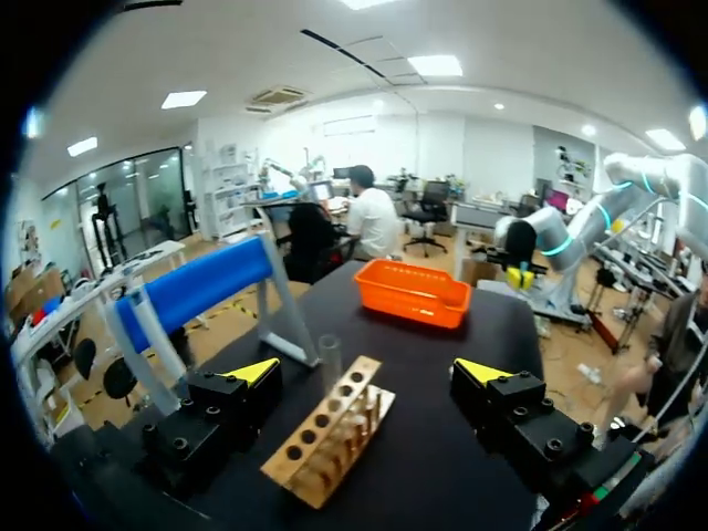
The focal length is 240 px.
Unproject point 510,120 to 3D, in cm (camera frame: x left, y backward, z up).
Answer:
(-301.1, -336.9, 326.7)

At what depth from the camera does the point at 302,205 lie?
1287 millimetres

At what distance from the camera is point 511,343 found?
0.49 meters

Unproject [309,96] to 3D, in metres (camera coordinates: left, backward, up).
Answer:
(1.039, -3.300, 3.322)

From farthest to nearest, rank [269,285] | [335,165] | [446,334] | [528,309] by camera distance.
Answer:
1. [335,165]
2. [269,285]
3. [528,309]
4. [446,334]

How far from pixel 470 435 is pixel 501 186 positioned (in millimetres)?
5116

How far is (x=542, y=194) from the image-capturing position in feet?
11.54

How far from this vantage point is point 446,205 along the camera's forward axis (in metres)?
2.73

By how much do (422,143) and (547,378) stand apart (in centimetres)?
495.0

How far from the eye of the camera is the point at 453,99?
3.04 m

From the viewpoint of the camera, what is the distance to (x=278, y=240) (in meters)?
1.52

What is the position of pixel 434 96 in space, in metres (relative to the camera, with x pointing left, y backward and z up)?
(-1.198, -3.089, 3.154)

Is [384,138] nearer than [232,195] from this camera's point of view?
No

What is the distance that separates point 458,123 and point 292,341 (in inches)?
207.56

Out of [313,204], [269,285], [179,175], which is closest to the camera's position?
[313,204]

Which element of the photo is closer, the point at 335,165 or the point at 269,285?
the point at 269,285

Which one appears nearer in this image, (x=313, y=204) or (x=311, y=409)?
(x=311, y=409)

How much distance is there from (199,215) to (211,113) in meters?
2.13

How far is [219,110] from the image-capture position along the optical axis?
2.88m

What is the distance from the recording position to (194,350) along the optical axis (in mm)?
1413

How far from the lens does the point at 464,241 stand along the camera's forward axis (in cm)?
182.3

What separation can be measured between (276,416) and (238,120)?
5421mm

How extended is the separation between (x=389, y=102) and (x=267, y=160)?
9.452 feet
